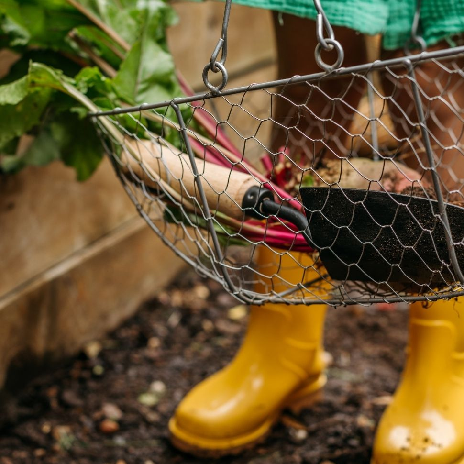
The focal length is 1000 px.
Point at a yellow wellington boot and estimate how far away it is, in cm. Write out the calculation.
Pixel: (257, 373)
Endpoints: (201, 454), (314, 272)
Span in the image = sqrt((314 - 201)^2 + (454 - 272)^2) = 214 px
Actual span ≈ 24.4 cm
Depth = focal length * actual span / span in the image = 1000 * 24.4 / 214 = 114.0 cm
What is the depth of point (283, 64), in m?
1.082
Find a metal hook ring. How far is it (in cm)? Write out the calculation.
Pixel: (330, 46)
Endpoints: (327, 71), (331, 38)
Span in the image = sqrt((331 - 327)^2 + (71 - 38)^2) = 33 px
Actual span ≈ 2.6 cm
Depth = focal length * actual span / span in the image = 1000 * 2.6 / 33 = 78.8 cm
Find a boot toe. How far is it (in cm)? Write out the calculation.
Pixel: (218, 415)
Endpoints: (172, 419), (270, 414)
Span in the image = sqrt((270 - 172)^2 + (419 - 414)^2) = 98 px
Actual span ≈ 11.0 cm
Depth = focal length * actual span / span in the image = 1000 * 11.0 / 98 = 112.2 cm
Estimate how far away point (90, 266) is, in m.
1.349
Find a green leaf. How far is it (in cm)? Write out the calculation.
Pixel: (147, 74)
Endpoints: (135, 43), (157, 102)
Span in the image = sqrt((157 - 135)^2 + (102 - 43)^2) = 63 px
Actual span ≈ 6.2 cm
Depth = focal length * actual span / span in the image = 1000 * 6.2 / 63 = 98.4 cm
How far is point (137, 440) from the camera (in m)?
1.178
